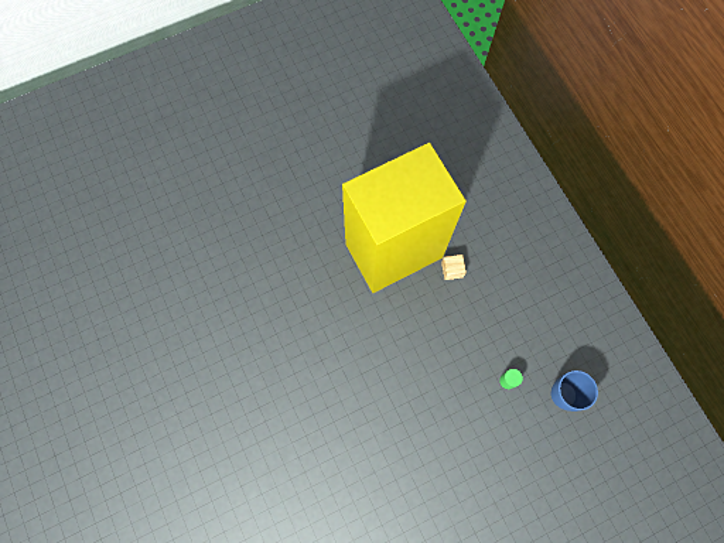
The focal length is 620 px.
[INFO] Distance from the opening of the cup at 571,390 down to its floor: 5 cm
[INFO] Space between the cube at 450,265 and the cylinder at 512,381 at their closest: 13 cm
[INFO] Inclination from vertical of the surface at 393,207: 90°
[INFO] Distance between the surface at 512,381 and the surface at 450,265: 16 cm
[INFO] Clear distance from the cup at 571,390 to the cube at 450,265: 17 cm
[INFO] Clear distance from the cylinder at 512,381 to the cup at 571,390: 4 cm
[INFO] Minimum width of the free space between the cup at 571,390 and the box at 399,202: 21 cm
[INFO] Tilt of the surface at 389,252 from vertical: 0°
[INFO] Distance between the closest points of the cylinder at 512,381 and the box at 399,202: 17 cm
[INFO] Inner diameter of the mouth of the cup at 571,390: 4 cm
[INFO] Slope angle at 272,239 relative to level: 0°
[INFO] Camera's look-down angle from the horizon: 73°
